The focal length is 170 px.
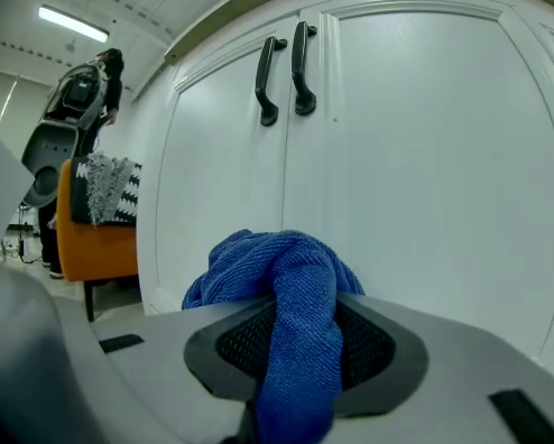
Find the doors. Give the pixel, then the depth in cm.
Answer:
[432, 195], 7.4 cm

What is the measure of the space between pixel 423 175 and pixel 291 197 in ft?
0.30

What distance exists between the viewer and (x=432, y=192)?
7.4 centimetres

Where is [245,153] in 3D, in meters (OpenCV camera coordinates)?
(-0.031, -0.063, 0.151)

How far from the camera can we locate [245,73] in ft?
0.53

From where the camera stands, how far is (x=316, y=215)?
0.12m

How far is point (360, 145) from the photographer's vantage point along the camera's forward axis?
0.318ft

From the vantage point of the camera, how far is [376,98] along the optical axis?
89 mm

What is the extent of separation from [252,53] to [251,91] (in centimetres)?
7.4

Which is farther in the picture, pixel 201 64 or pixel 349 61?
pixel 201 64

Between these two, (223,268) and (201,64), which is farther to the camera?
(201,64)

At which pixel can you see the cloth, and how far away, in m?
[286,330], 0.083 m

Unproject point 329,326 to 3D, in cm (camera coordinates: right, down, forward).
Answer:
(2.5, 5.5, 7.9)

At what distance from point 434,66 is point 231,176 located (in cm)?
20.0

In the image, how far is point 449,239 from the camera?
0.07 metres

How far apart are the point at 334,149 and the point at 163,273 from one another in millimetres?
286

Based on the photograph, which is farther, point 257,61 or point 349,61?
point 257,61

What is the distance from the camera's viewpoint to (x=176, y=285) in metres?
0.22

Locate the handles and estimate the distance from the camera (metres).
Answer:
[299, 63], 0.096 metres

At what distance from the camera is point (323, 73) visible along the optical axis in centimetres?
10.8
